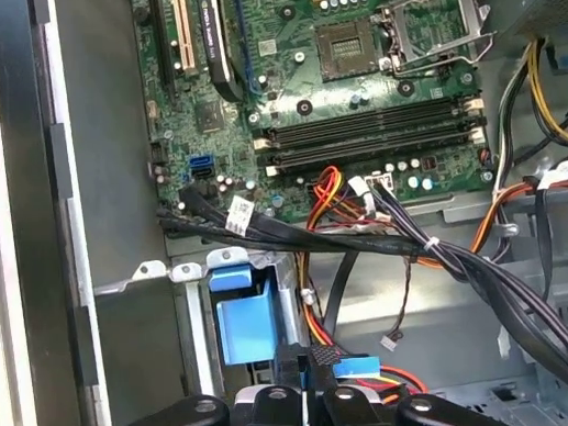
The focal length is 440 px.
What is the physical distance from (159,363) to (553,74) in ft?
1.129

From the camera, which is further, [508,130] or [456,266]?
[508,130]

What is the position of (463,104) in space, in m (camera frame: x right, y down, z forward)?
(0.123, -0.074, 0.297)

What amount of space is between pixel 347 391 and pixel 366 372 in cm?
5.8

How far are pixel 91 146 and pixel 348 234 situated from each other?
15.5 centimetres

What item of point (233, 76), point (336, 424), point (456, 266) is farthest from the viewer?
point (233, 76)

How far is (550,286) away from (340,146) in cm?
15.4

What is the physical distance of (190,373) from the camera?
336mm

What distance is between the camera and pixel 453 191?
31.3 cm

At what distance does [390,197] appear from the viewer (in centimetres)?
27.2

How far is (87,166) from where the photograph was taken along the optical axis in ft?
0.730

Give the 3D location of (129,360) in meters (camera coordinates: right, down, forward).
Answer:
(-0.087, 0.083, 0.244)

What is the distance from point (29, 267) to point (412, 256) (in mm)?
203

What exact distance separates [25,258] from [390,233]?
0.669 feet

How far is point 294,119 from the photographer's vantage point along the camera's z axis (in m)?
0.322

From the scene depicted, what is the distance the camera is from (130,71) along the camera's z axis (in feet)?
1.032

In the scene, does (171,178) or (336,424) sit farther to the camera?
(171,178)

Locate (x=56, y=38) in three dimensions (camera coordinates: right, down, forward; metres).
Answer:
(-0.097, -0.074, 0.181)

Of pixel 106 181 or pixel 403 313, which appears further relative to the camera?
pixel 403 313

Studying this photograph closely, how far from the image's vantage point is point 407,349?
328 mm

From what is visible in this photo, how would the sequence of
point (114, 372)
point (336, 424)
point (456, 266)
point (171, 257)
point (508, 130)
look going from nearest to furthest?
point (336, 424) → point (114, 372) → point (456, 266) → point (508, 130) → point (171, 257)

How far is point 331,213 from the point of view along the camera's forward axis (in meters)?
0.272

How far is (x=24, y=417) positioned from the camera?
1.158ft
